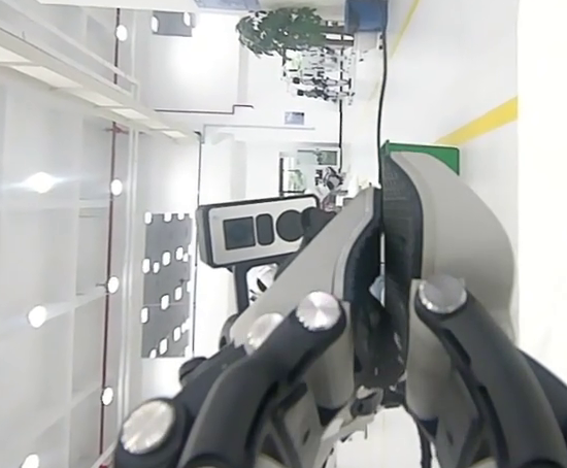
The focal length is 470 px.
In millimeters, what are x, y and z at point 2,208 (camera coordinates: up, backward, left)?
(328, -5618, 2876)

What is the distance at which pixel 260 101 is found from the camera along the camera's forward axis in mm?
7116

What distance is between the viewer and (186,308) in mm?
7650

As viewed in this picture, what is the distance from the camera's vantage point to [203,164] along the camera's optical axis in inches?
298.67

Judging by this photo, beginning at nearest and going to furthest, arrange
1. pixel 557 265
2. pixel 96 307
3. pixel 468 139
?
pixel 557 265, pixel 468 139, pixel 96 307

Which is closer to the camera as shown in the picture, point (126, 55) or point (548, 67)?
point (548, 67)

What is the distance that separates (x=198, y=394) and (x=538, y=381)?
0.058 metres

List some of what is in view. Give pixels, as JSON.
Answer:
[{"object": "straight black strap", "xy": [384, 87]}]

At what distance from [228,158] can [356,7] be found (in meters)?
3.328

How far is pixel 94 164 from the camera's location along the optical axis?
714.0 cm

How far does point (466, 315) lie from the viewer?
0.265ft

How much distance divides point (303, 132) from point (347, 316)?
7.067 meters

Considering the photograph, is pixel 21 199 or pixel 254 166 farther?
pixel 254 166

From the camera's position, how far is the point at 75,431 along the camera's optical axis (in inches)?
269.50

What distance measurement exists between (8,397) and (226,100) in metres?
4.474

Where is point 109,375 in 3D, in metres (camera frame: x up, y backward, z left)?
(-1.929, -7.393, 2.312)

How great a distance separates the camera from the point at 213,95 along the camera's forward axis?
7.303m

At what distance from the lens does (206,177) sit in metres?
7.605
